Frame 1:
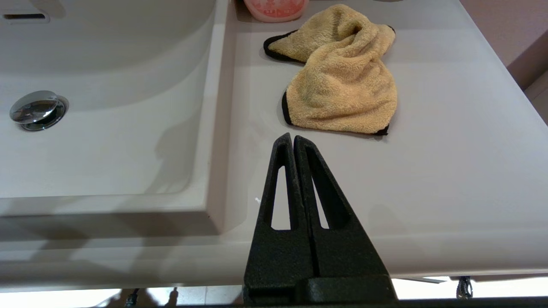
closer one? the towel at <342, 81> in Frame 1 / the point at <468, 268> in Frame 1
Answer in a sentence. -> Weighing the towel at <342, 81> in Frame 1 against the point at <468, 268> in Frame 1 for camera distance, the nearer is the point at <468, 268> in Frame 1.
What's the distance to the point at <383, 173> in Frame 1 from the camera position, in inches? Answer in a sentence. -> The scene depth at the point at <383, 173> in Frame 1 is 11.3 in.
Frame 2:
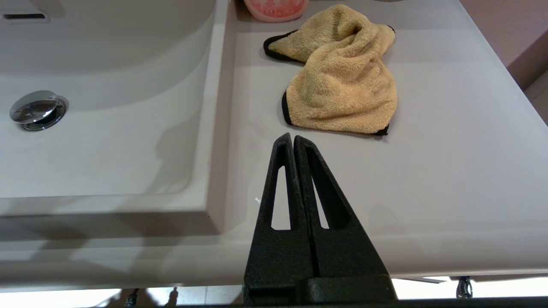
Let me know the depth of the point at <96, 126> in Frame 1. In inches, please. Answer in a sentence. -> The point at <96, 126> in Frame 1 appears at a camera distance of 15.3 in.
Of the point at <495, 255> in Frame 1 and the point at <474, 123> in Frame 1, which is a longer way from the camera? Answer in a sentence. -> As for the point at <495, 255> in Frame 1 and the point at <474, 123> in Frame 1, the farther away is the point at <474, 123> in Frame 1.
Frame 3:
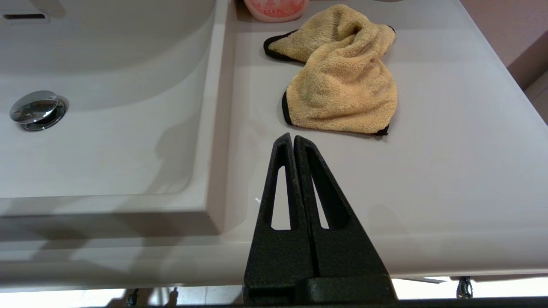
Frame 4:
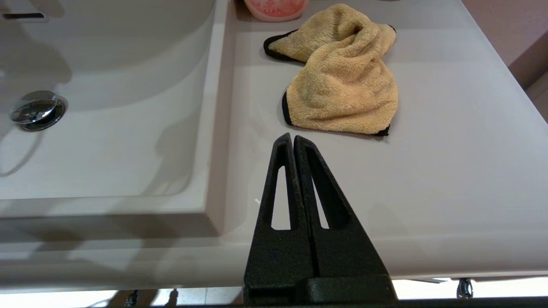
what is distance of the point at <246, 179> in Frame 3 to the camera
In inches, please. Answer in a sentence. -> In camera coordinates, the point at <246, 179> in Frame 3 has a depth of 11.2 in.
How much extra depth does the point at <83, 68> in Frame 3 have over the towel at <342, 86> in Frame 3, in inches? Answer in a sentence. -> Compared with the towel at <342, 86> in Frame 3, the point at <83, 68> in Frame 3 is farther from the lens by 5.2 in.
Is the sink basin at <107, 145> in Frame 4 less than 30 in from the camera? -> Yes
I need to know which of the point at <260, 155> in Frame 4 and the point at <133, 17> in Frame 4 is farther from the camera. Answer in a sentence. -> Ranking the point at <260, 155> in Frame 4 and the point at <133, 17> in Frame 4 by depth, the farther comes out as the point at <133, 17> in Frame 4.
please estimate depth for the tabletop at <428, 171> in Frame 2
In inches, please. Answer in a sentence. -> By my estimate, the tabletop at <428, 171> in Frame 2 is 11.3 in from the camera.
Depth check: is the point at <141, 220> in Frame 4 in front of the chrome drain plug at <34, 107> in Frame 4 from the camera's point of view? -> Yes
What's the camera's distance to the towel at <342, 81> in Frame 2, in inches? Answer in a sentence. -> The camera is separated from the towel at <342, 81> in Frame 2 by 12.2 in.
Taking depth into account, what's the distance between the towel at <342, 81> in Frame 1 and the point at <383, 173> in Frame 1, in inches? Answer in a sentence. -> The Euclidean distance from the towel at <342, 81> in Frame 1 to the point at <383, 173> in Frame 1 measures 4.3 in.
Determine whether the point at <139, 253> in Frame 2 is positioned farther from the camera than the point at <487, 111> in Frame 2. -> No
